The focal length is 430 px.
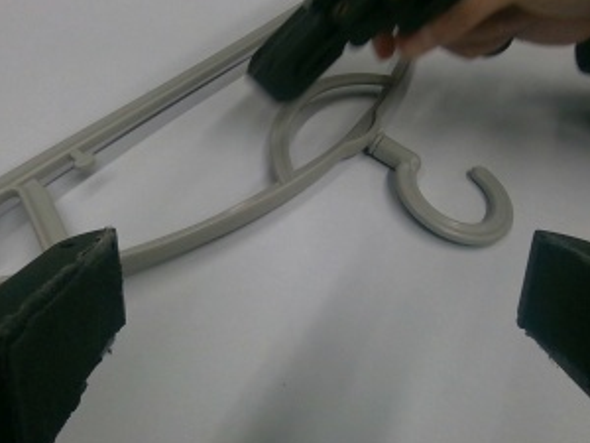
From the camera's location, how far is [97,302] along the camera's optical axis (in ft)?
0.258

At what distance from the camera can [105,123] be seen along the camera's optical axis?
0.225 m

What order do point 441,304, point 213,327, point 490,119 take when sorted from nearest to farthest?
point 213,327, point 441,304, point 490,119

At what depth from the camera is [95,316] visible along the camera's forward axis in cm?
7.7

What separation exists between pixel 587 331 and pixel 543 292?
0.036ft

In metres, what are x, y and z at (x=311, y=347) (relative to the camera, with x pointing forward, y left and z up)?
(0.171, -0.006, -0.050)

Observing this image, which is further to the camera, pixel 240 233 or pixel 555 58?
pixel 555 58

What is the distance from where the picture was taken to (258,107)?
0.822 ft

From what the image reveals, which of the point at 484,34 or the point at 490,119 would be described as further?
the point at 490,119

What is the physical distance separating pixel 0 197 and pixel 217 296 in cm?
10.9

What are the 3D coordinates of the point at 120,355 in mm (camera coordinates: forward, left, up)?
(157, 65, -50)

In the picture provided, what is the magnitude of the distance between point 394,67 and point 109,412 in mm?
262

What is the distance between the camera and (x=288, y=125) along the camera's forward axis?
24.3 cm

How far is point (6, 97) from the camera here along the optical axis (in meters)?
0.226

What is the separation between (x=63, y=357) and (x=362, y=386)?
0.123 meters

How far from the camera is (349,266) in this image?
19.6cm

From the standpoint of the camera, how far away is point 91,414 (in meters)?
0.144

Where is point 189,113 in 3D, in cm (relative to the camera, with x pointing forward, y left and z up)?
(23.9, 6.0, 6.1)

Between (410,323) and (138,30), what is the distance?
0.249m

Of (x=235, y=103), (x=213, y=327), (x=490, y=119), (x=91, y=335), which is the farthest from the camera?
(x=490, y=119)

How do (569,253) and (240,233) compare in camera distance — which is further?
(240,233)

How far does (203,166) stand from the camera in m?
0.218

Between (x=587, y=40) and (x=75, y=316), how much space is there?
0.284m
